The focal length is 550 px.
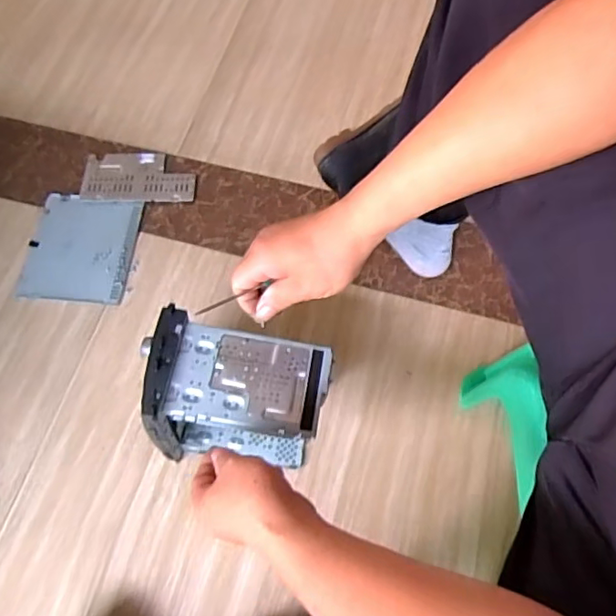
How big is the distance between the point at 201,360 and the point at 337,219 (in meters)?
0.230

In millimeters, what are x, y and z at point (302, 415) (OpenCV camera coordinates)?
(-5, 106, 542)

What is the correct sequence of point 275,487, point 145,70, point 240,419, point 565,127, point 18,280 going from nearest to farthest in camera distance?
1. point 565,127
2. point 275,487
3. point 240,419
4. point 18,280
5. point 145,70

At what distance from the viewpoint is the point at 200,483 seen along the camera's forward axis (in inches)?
18.27

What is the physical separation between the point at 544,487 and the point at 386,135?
1.849ft

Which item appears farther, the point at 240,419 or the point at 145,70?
the point at 145,70

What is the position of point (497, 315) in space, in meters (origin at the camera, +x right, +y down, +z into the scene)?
(0.269, 0.011, 0.784)

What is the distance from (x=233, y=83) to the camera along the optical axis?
37.87 inches

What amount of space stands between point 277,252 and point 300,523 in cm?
19.6

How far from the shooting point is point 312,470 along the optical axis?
695 mm

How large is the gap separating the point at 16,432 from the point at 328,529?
529 millimetres

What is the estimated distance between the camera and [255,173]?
34.92 inches

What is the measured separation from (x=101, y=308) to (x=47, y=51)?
56.6cm

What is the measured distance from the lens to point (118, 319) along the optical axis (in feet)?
2.562

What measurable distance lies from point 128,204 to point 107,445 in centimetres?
36.7

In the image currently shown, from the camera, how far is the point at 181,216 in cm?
85.3

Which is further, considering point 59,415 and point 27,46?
point 27,46

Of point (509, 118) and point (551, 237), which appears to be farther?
point (551, 237)

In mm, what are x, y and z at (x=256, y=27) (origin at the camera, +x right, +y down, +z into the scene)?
(-95, -517, 1009)

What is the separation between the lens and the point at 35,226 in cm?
84.2

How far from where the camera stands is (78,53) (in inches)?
39.97

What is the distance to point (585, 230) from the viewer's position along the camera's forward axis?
400 mm

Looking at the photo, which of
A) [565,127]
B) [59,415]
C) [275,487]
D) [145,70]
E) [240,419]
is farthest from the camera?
[145,70]
